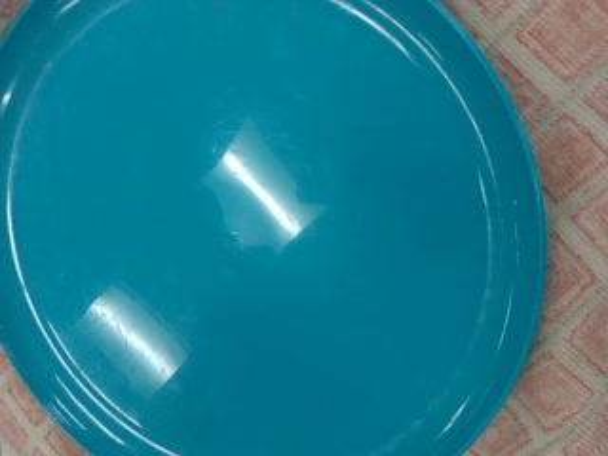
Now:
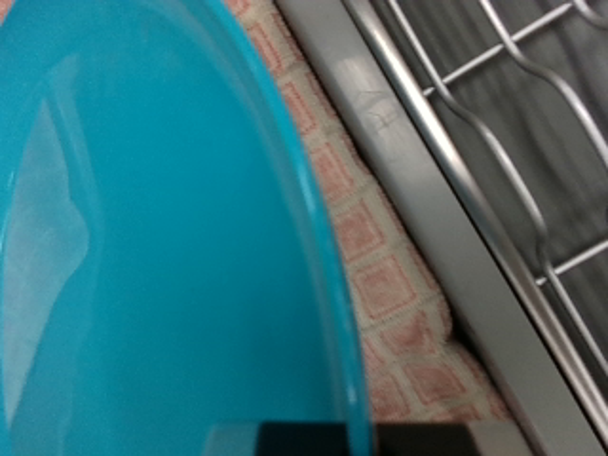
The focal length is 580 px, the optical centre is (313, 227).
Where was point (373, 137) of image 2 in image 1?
out of view
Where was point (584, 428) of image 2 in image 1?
out of view
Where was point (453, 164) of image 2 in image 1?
out of view
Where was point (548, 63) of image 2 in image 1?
out of view
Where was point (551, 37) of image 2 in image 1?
out of view
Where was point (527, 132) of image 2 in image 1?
out of view
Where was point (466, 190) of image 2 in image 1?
out of view
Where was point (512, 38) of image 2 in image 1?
out of view
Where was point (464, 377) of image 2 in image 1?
out of view
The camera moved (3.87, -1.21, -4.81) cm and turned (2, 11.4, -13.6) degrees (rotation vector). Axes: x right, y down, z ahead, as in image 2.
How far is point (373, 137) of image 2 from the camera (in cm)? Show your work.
Match in image 1: out of view, so can't triangulate
Depth ≈ 17.8 cm
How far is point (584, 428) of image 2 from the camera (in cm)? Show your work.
Match in image 1: out of view, so can't triangulate
Depth ≈ 17.8 cm
